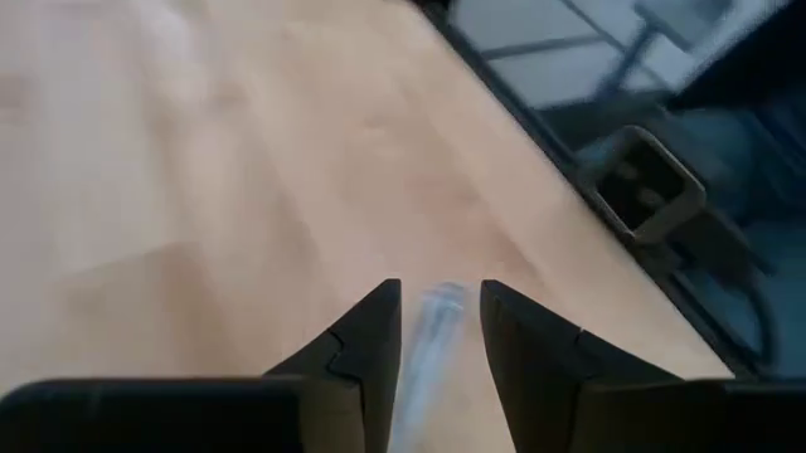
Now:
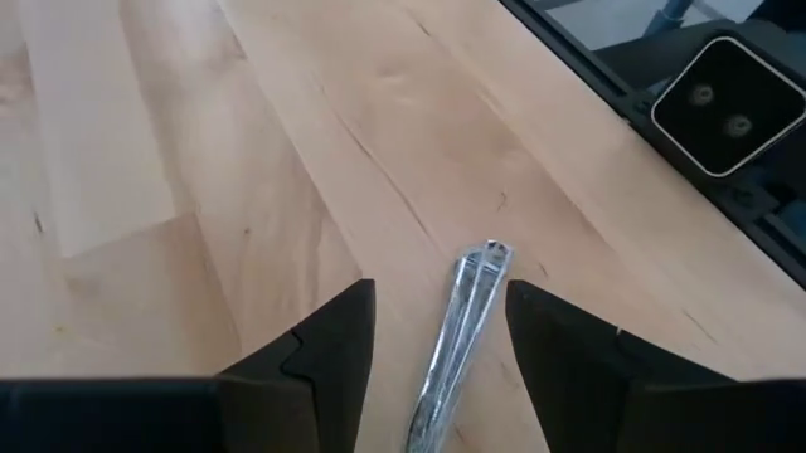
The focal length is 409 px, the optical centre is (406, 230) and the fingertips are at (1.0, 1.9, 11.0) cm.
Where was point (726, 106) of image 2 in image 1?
[644, 183]
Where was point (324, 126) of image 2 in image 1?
[314, 169]
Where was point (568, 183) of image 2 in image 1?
[518, 235]
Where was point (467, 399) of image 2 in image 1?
[430, 418]
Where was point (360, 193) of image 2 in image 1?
[344, 233]
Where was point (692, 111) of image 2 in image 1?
[620, 183]
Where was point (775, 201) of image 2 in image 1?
[681, 261]
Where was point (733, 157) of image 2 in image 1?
[649, 223]
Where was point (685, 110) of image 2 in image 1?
[615, 181]
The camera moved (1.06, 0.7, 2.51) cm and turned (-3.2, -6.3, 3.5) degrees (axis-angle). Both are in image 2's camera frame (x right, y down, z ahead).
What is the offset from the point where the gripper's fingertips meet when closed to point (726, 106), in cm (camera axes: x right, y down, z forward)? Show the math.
Match in image 1: (644, 183)
Lens distortion: small
With the camera's turn undone = (644, 183) rotated by (3.2, 6.3, -3.5) degrees = (707, 138)
Disparity in y = 138 - 106 = 32 px
Pixels from centre = 138 - 230 = -92 px
Depth = (focal length × move down - pixels from centre × move ahead) / disparity = (409 × 0.7 - (-92) × 2.51) / 32 = (286.3 - (-230.92)) / 32 = 517.22 / 32 = 16.2 cm
Right of the camera ≈ 12.8 cm
Down from the camera ≈ -5.0 cm
Offset = (right, down, depth) - fingertips = (12.8, -5.0, 16.2) - (1.0, 1.9, 11.0) = (11.8, -6.9, 5.2) cm
Between the fingers? no
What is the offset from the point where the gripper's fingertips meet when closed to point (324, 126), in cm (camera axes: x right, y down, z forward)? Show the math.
Match in image 1: (314, 169)
Lens distortion: small
With the camera's turn undone = (314, 169) rotated by (3.2, 6.3, -3.5) degrees = (355, 151)
Disparity in x = 355 - 324 = 31 px
Pixels from centre = 355 - 406 = -51 px
Depth = (focal length × move right - pixels from centre × move ahead) / disparity = (409 × 1.06 - (-51) × 2.51) / 31 = (433.54 - (-128.01)) / 31 = 561.55 / 31 = 18.1 cm
Right of the camera = (x - centre x) × depth / focal length = (324 - 406) × 18.1 / 409 = -3.6 cm
Down from the camera = (y - centre y) × depth / focal length = (126 - 230) × 18.1 / 409 = -4.6 cm
Offset = (right, down, depth) - fingertips = (-3.6, -4.6, 18.1) - (1.0, 1.9, 11.0) = (-4.6, -6.5, 7.1) cm
Between the fingers? no
